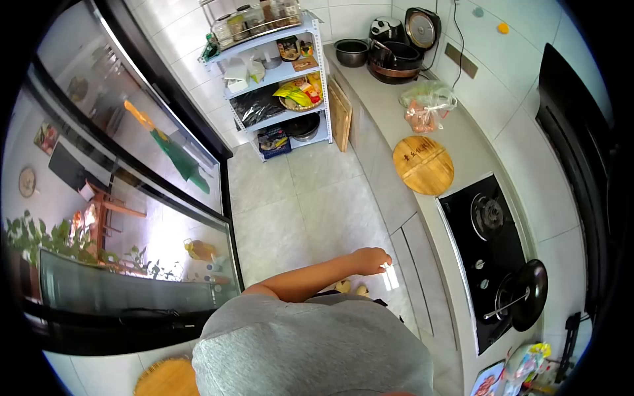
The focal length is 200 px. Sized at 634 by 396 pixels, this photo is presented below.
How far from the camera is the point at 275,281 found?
1.337 feet

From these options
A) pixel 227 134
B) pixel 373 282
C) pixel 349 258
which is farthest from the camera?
pixel 227 134

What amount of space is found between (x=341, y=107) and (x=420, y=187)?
36.49 inches

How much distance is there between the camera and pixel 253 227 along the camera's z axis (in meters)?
1.633

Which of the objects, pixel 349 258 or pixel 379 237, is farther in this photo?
pixel 379 237

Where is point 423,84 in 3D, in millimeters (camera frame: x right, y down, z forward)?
(641, -650, 919)

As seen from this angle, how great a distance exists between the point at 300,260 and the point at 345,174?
78.6 centimetres

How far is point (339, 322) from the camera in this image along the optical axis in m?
0.234

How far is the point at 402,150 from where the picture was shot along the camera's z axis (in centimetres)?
84.5

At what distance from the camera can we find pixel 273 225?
1.632 meters

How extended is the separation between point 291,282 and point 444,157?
850 mm

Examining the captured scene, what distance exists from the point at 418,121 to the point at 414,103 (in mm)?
135

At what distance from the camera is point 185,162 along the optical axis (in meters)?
1.347

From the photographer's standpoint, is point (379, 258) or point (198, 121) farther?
point (198, 121)

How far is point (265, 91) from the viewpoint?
1.382m

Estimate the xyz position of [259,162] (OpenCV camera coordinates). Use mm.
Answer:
(-523, -330, 1902)

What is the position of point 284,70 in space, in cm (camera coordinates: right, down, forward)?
(-18.9, -81.7, 112.4)

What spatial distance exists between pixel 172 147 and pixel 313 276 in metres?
1.357

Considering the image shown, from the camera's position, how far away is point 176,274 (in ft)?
3.885

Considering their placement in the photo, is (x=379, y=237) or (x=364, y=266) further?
(x=379, y=237)

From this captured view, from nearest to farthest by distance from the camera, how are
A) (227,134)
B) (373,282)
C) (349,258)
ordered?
(349,258)
(373,282)
(227,134)

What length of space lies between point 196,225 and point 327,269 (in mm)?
1645

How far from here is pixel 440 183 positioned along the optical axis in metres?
0.755
